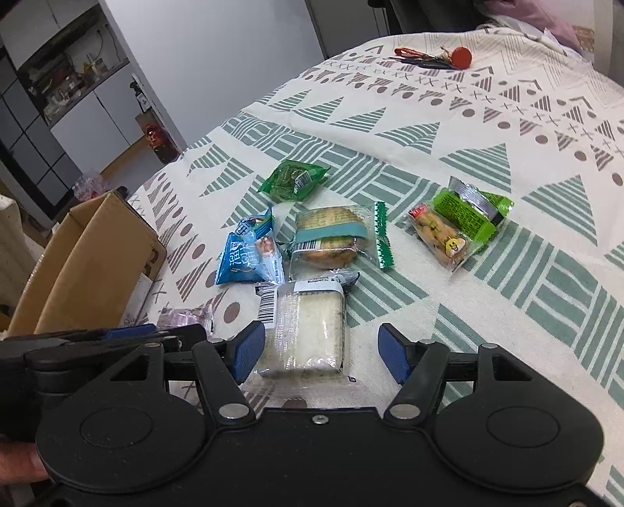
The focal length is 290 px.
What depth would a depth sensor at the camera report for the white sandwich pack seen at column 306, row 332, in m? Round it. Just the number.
0.16

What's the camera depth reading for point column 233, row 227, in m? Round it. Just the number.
0.28

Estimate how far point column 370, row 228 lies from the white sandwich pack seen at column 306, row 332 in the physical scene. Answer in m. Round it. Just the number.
0.10

